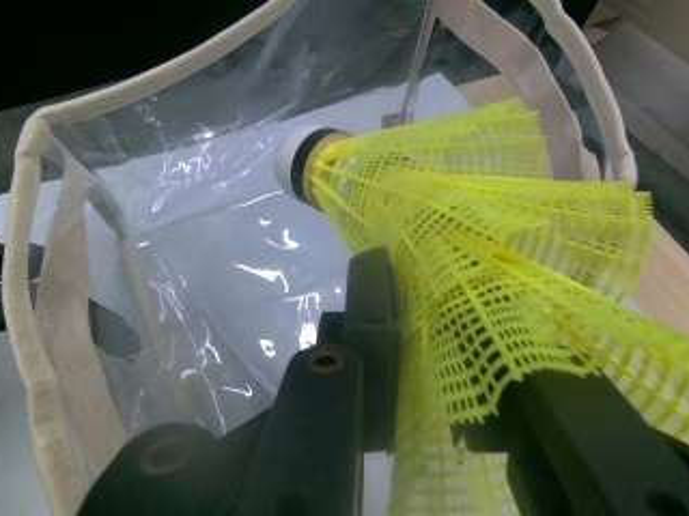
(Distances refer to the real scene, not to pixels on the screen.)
> What distance separates point [500, 362] from point [171, 160]? A rough figure will do.
The distance is about 0.40m.
> How far is point [336, 405] to point [349, 106]? A rough figure will do.
Just about 0.43m.
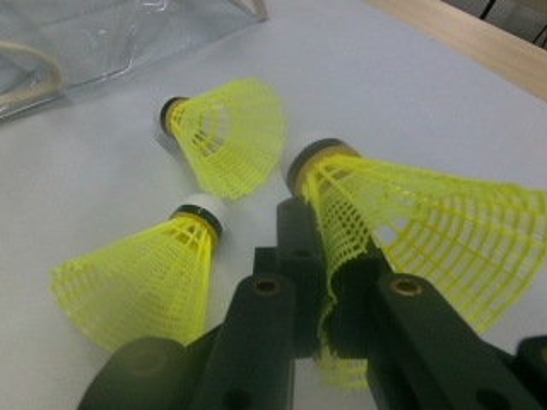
> What distance separates point [108, 231] from point [194, 106]? A rough figure will do.
The distance is about 0.08m.
> How far is point [152, 197] to point [31, 192]? A rough figure will do.
Just about 0.07m.
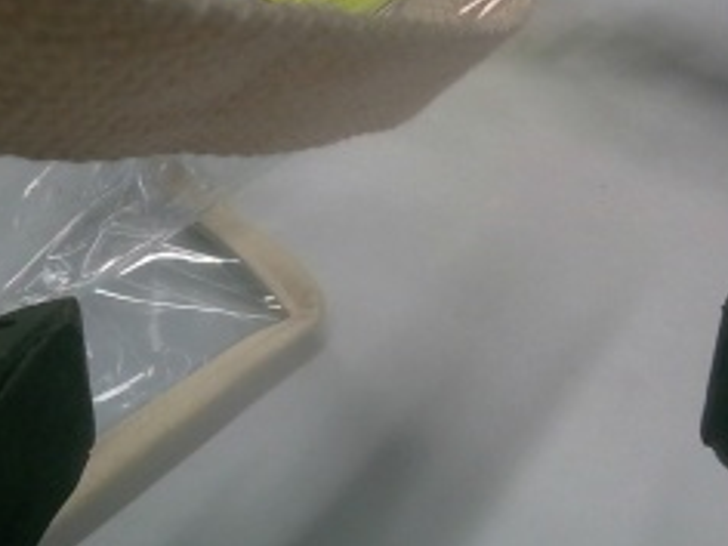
> What distance separates point [380, 495] from point [547, 427]? A rough figure will do.
The distance is about 0.05m.
> How far is point [337, 263] to point [356, 53]? A rough figure will do.
Just about 0.13m.
